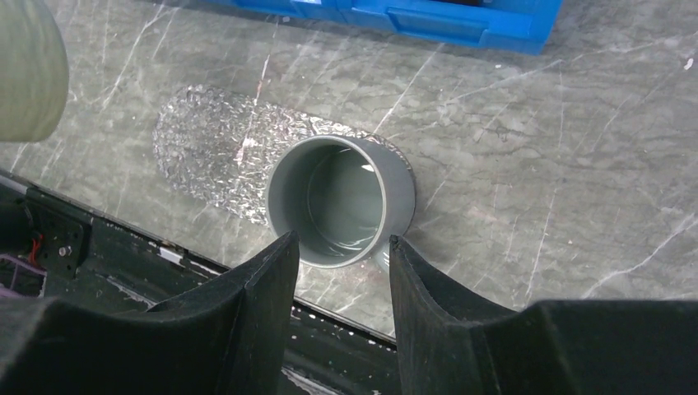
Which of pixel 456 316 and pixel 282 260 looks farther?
pixel 282 260

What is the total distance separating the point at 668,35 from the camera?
259 millimetres

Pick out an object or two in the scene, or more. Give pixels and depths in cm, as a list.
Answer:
- grey mug (341, 202): 32.2 cm

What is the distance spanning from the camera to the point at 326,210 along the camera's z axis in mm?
326

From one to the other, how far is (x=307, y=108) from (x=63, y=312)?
1.052 ft

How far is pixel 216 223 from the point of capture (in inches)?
14.67

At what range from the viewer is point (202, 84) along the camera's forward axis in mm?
372

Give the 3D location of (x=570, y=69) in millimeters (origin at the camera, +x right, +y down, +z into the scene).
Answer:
(168, -99, 277)

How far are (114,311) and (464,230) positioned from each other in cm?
40.0

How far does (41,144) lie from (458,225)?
1.674 ft

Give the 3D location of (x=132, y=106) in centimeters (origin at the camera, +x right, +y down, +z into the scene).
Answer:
(-25.2, -10.1, 40.1)

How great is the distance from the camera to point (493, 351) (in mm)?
43

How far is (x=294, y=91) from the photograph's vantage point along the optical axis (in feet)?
1.13

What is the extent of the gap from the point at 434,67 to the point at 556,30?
0.317 feet

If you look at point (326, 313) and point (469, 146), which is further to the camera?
point (326, 313)

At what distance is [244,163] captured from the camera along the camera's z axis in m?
0.36

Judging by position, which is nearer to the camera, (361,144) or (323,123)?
(361,144)

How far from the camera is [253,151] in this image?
1.170ft
